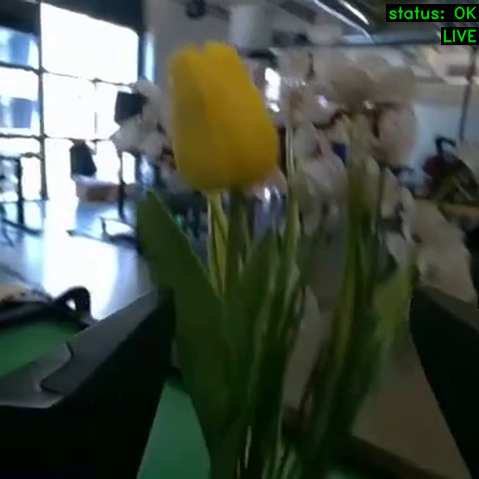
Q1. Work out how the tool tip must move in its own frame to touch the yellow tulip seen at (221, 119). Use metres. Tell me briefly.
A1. 0.024 m left, 0.042 m up and 0.043 m forward in the hand's frame.

